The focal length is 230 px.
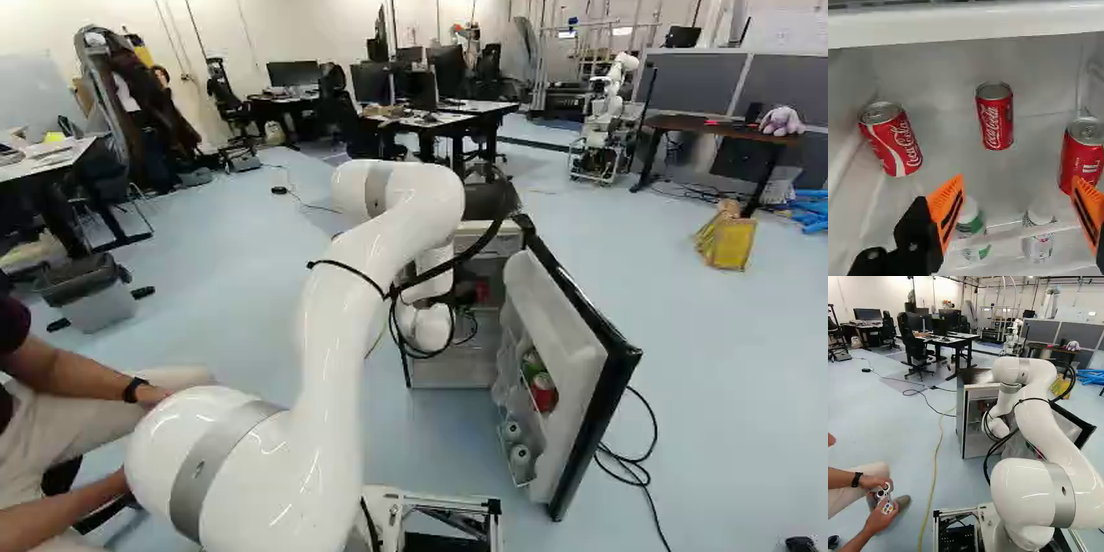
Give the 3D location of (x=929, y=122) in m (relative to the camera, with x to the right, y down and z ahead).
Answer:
(-0.069, -0.030, 0.489)

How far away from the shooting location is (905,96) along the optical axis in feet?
1.50

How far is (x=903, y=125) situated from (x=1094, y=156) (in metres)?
0.25

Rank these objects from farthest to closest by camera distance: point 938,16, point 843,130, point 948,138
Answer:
point 948,138, point 843,130, point 938,16

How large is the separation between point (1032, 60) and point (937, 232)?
35.9cm

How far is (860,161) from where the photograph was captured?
1.135ft

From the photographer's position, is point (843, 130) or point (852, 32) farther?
point (843, 130)

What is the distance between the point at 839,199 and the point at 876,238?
0.250 feet

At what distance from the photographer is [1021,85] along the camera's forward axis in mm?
436

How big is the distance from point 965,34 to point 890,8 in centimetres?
3.9

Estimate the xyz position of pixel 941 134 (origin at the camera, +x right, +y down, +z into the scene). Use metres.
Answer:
(-0.048, -0.007, 0.500)

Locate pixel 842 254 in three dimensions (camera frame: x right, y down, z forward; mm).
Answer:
(-134, 131, 285)

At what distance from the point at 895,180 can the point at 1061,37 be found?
0.38 meters

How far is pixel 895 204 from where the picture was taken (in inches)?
15.27

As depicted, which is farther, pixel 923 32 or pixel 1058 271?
pixel 1058 271

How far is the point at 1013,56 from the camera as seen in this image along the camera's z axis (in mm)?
401

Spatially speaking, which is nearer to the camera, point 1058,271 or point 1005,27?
point 1005,27

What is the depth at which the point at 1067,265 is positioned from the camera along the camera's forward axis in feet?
1.25

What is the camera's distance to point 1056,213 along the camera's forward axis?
0.33m

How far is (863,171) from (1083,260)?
400 mm

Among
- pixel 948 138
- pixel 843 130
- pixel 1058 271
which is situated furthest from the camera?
pixel 948 138

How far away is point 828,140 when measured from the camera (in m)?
0.30

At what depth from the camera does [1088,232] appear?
0.461 ft
